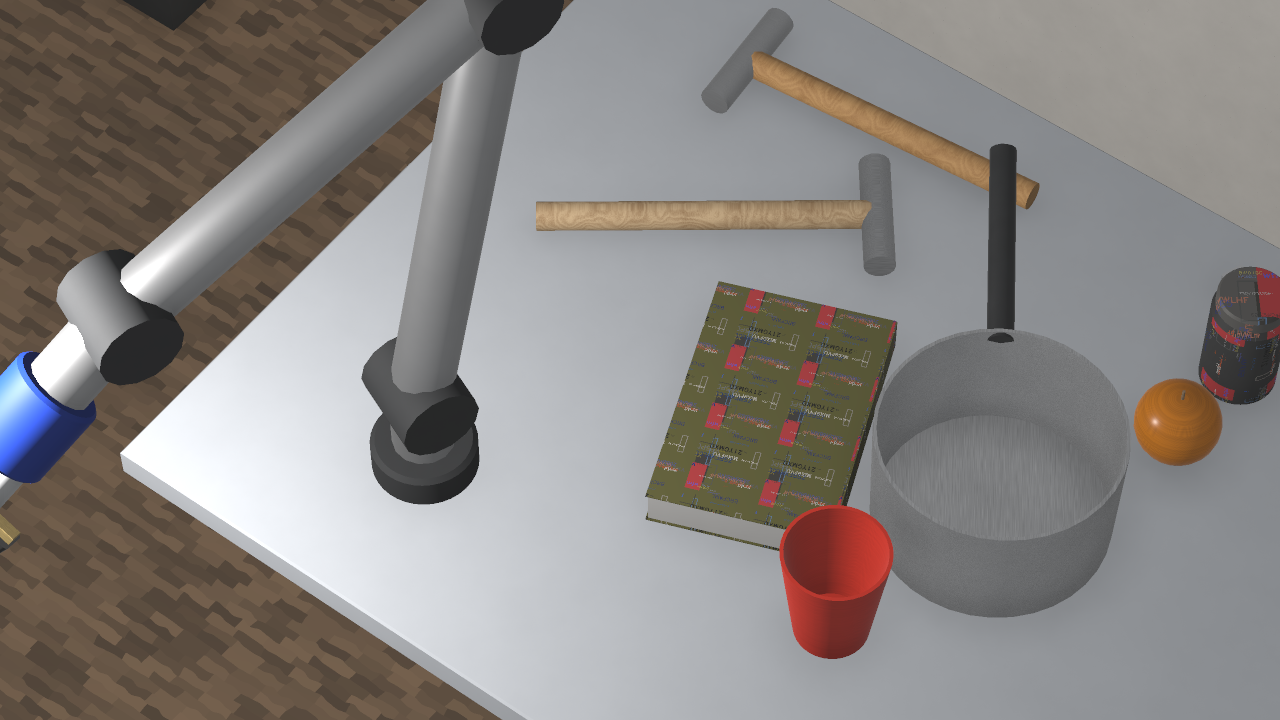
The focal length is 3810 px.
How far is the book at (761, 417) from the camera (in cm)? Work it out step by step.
Real size ≈ 15.5 cm
Edges: (680, 393), (863, 448)
Apparent size = √((863 - 680)² + (448 - 393)²) = 191 px
Depth = focal length · real size / apparent size = 3810 · 15.5 / 191 = 309.2 cm
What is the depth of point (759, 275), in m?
3.186
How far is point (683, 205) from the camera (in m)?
3.197
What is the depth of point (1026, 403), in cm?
307.5
